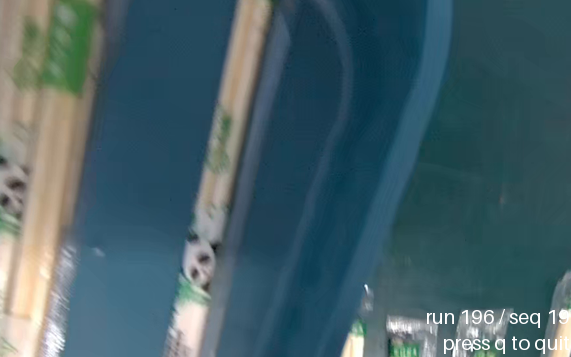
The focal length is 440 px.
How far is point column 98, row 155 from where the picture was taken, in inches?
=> Close to 6.6 in.
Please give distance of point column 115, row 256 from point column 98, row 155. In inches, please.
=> My estimate is 1.3 in.
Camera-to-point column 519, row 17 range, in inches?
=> Around 6.2 in.
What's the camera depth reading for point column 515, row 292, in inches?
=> 6.3 in.
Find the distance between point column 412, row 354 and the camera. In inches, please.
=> Close to 6.4 in.
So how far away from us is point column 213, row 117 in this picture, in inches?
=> The camera is 6.5 in from point column 213, row 117.
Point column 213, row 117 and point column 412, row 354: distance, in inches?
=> Close to 4.4 in.
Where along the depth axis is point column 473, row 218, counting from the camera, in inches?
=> The camera is 6.3 in from point column 473, row 218.
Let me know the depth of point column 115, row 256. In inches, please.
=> Looks like 6.6 in.
